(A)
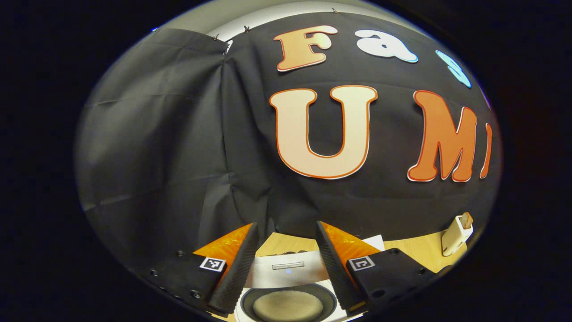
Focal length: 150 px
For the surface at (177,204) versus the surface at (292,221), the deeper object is the surface at (292,221).
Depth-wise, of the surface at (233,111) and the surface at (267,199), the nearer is the surface at (233,111).
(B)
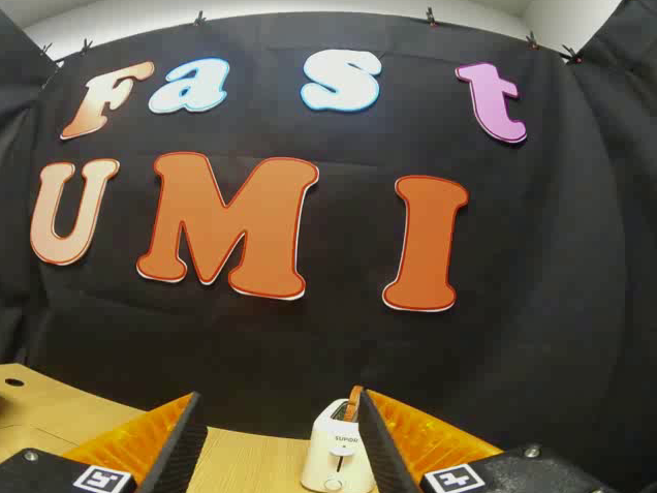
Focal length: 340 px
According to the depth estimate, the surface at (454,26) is 76.7 centimeters from the camera.
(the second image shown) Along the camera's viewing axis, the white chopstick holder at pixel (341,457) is 38.5 centimeters out.
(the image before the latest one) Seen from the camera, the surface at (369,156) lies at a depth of 36.4 centimeters.
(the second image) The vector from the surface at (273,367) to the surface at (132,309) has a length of 31.9 centimeters.
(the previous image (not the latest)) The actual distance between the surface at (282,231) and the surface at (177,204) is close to 56.3 centimeters.
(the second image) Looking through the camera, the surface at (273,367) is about 59.8 centimeters away.
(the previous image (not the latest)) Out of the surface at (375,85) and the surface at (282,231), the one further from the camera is the surface at (282,231).
